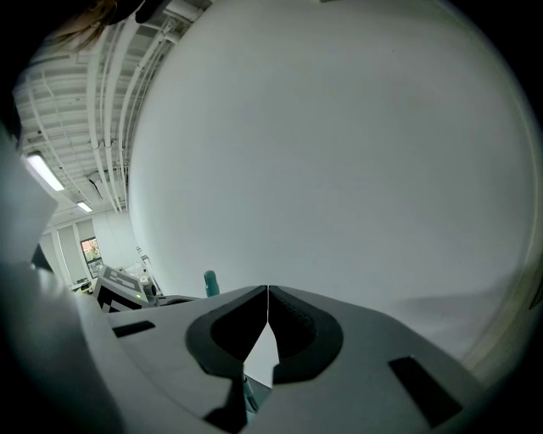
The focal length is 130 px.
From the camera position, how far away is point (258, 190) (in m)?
0.191

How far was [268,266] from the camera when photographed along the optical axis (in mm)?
208

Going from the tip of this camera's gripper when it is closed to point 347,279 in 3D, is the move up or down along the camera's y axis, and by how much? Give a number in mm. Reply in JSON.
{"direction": "down", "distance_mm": 30}

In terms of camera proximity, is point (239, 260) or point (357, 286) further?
point (239, 260)

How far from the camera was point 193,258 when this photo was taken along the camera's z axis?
356 millimetres

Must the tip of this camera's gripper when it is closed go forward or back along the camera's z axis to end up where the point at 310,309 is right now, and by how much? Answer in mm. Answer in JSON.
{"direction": "back", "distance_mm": 51}

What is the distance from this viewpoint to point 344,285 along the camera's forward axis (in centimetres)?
15.2

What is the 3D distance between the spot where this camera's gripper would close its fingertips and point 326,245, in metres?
0.095

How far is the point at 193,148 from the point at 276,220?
10.58 inches

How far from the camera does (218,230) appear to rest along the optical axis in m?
0.257

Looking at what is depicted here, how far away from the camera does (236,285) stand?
0.868 feet

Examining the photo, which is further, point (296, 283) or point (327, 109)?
point (296, 283)

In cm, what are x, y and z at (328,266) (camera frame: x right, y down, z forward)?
(7.8, 6.6, 15.9)

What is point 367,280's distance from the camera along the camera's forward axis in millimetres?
136

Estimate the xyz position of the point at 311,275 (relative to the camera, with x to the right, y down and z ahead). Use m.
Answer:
(0.060, 0.085, 0.174)

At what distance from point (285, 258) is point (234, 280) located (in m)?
0.151

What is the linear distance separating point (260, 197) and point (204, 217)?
16.6 centimetres

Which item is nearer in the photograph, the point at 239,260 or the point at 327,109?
the point at 327,109

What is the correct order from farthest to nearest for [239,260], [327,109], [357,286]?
[239,260]
[357,286]
[327,109]

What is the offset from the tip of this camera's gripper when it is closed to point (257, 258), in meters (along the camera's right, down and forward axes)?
(-0.017, 0.019, 0.111)

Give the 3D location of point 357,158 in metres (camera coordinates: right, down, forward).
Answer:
(0.098, -0.067, 0.121)

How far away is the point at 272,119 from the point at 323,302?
21.4 centimetres

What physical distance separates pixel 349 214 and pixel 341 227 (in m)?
0.019

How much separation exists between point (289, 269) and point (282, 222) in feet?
0.244

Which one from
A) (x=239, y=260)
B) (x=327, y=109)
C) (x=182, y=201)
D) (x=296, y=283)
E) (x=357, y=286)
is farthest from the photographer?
(x=182, y=201)

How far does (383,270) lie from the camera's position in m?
0.125

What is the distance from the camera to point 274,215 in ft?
0.609
